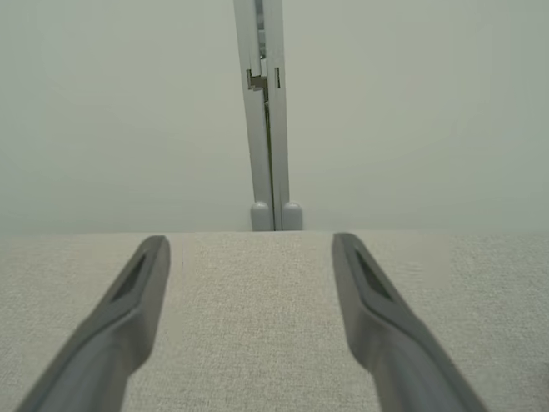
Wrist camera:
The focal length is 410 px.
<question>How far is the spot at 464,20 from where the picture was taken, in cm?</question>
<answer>66.7 cm</answer>
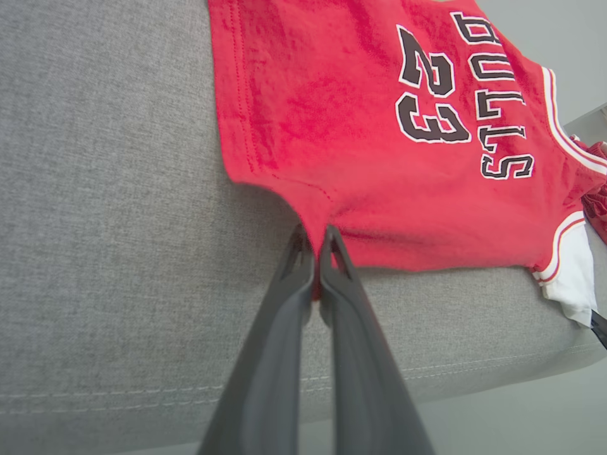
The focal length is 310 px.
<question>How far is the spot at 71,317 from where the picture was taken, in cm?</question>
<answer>11.5 cm</answer>
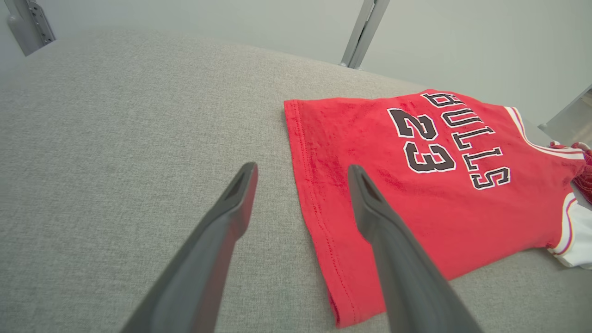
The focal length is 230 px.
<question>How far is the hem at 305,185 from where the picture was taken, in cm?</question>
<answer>22.4 cm</answer>
